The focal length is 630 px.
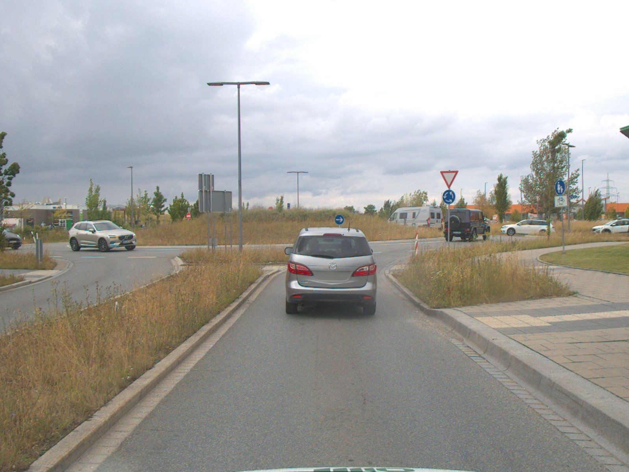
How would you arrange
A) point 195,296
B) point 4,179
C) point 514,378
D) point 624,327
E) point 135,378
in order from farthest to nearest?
point 4,179, point 195,296, point 624,327, point 514,378, point 135,378

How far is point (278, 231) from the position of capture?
4037cm

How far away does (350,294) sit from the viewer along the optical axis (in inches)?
447

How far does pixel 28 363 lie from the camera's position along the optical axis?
19.1 feet

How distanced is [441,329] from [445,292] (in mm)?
2647

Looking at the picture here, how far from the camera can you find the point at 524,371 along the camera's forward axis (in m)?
6.87

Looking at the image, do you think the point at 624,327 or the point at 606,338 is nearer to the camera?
the point at 606,338

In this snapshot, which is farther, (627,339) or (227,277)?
(227,277)

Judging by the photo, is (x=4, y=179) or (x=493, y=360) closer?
(x=493, y=360)

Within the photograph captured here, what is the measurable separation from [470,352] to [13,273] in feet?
65.2

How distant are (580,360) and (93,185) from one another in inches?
3068

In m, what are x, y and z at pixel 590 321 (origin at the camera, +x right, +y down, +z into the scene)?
(3.96, 1.18, 9.02)

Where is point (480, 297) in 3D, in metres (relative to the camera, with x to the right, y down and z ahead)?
(3.31, 1.17, 12.54)

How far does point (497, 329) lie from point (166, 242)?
3174 centimetres

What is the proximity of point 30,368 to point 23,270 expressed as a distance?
67.1ft

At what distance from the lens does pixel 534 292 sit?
12473mm

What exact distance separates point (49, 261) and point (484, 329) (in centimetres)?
2266

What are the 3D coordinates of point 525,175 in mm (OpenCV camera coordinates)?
(24977, -6849, 74530)

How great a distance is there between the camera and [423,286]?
14762 millimetres

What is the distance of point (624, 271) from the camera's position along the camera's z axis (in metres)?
16.6

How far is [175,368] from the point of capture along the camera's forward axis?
23.1 feet

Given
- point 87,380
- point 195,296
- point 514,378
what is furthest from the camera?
point 195,296

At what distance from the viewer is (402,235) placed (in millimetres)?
40911
